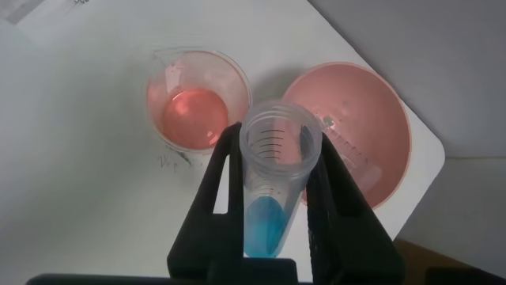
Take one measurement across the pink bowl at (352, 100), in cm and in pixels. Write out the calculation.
Real size ~ 14.2 cm
Edge pixels: (316, 66), (403, 174)
Size in the image = sqrt((403 - 316)**2 + (174 - 66)**2) = 139 px
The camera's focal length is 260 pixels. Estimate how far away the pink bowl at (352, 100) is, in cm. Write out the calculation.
Depth = focal length * real size / size in the image = 260 * 14.2 / 139 = 26.6 cm
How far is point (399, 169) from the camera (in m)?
0.265
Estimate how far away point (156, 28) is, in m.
0.284
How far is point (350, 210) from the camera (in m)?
0.082
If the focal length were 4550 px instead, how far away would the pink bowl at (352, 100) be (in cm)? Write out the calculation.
Depth = focal length * real size / size in the image = 4550 * 14.2 / 139 = 464.8 cm
